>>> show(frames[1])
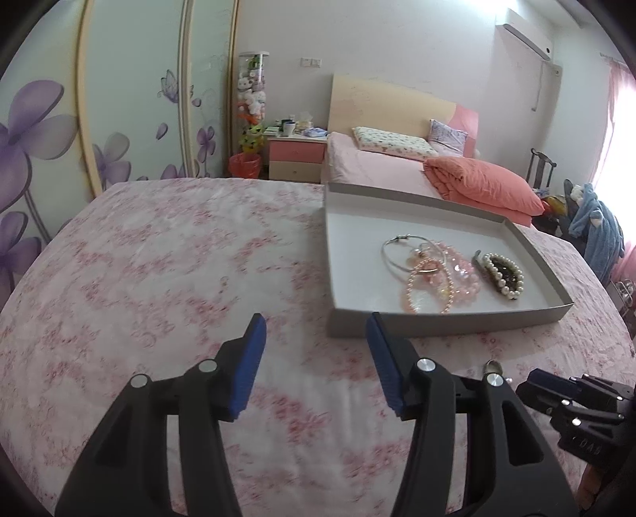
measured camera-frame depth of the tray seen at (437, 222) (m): 0.33
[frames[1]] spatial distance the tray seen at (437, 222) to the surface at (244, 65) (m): 2.05
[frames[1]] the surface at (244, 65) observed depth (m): 1.46
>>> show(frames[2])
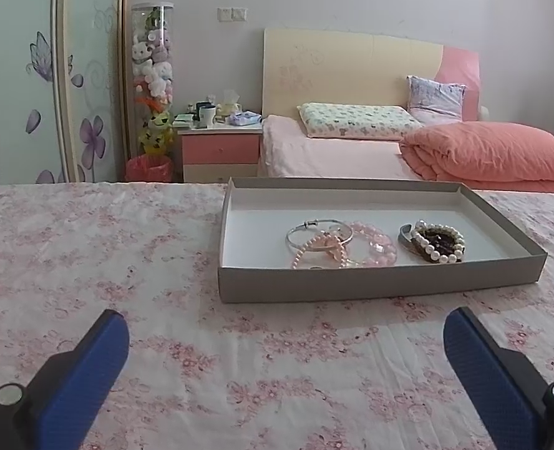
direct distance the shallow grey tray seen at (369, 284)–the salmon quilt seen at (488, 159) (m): 1.20
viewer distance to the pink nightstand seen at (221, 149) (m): 2.10
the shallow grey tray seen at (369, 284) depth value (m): 0.31
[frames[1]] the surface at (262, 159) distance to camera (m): 1.90
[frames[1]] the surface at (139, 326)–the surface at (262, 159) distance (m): 1.99
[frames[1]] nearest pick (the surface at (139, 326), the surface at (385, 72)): surface at (139, 326)
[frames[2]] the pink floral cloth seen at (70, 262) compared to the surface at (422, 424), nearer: surface at (422, 424)
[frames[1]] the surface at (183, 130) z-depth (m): 1.15
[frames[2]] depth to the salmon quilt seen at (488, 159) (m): 1.25
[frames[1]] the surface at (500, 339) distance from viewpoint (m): 0.18
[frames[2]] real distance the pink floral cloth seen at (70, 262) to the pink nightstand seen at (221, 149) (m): 1.81
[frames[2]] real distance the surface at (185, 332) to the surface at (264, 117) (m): 2.14
